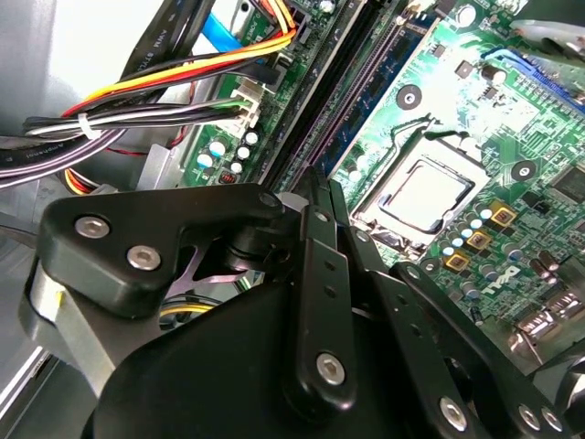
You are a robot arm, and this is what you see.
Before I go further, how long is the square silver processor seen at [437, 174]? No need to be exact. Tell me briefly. 7 cm end to end.
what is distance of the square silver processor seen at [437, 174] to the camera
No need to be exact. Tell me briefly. Depth: 19 cm.
